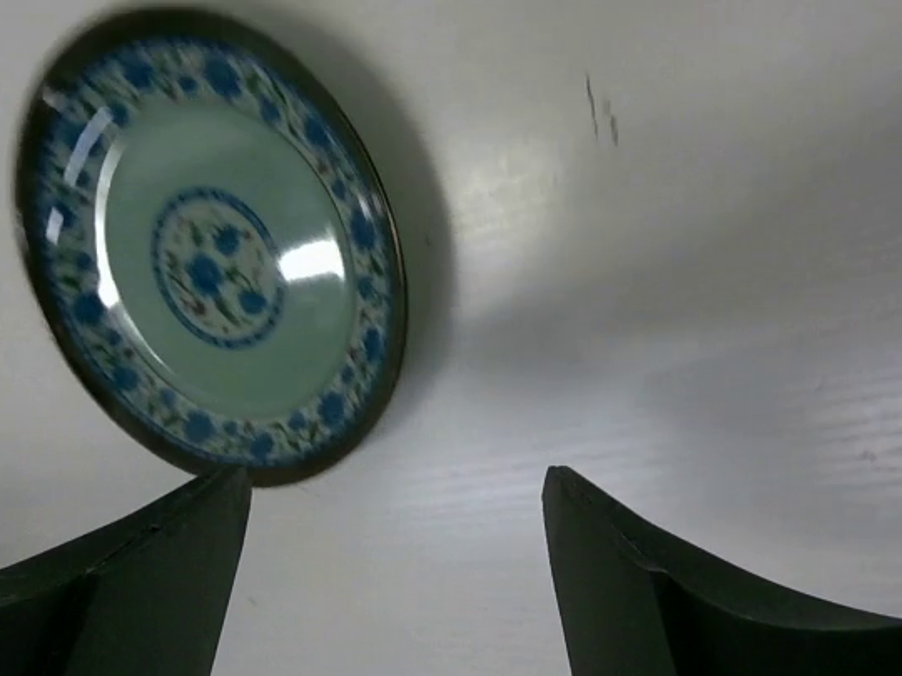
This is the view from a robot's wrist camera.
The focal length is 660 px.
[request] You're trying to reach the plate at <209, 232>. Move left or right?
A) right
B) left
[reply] B) left
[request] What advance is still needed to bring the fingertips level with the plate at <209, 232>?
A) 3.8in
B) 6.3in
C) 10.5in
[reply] A) 3.8in
